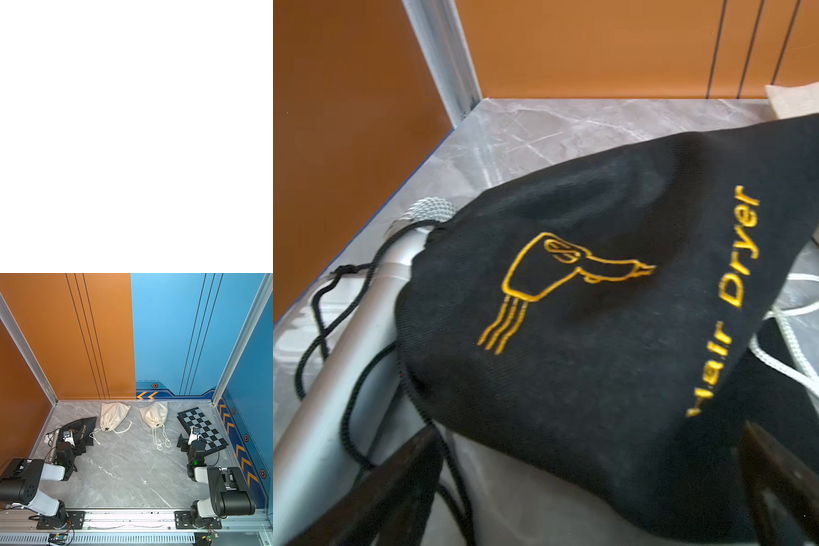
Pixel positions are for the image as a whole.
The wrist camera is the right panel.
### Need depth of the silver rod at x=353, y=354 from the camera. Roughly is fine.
About 16 cm.

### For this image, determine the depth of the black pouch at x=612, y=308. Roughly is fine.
About 11 cm.

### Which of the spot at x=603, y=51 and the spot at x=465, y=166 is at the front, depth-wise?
The spot at x=465, y=166.

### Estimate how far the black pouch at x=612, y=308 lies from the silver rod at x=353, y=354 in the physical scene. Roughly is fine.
About 13 cm.

